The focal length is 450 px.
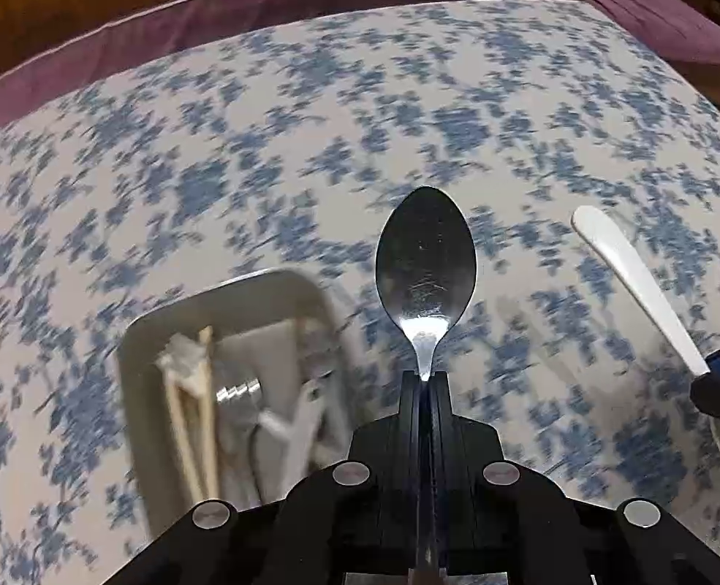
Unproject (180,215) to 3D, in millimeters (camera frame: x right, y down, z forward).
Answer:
(-144, -60, 336)

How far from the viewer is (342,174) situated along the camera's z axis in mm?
347

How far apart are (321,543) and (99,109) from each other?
54.0 centimetres

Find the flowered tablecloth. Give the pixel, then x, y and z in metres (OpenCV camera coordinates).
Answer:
(280, 128), at (-0.075, -0.146, 0.382)

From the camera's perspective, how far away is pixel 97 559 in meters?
0.205

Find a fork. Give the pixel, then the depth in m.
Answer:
(240, 391), 0.257 m

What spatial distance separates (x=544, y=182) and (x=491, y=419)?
0.201 metres

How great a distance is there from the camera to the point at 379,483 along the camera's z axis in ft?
0.277

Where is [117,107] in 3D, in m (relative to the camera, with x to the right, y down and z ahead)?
(-0.285, -0.203, 0.430)

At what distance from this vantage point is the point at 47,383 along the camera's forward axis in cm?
26.6

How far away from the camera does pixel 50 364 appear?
27.3cm

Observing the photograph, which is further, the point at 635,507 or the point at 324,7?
the point at 324,7

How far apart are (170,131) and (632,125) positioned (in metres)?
0.465

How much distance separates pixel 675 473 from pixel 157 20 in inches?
44.36

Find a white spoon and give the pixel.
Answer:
(631, 281)

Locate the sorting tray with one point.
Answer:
[148,332]

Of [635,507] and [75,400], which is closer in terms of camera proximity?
[635,507]

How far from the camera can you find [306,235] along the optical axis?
317mm

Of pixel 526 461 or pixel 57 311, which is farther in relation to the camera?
pixel 57 311

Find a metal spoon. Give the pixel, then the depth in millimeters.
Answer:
[426,266], 129 millimeters

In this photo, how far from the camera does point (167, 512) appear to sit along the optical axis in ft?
0.645

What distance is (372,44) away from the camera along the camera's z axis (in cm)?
45.7
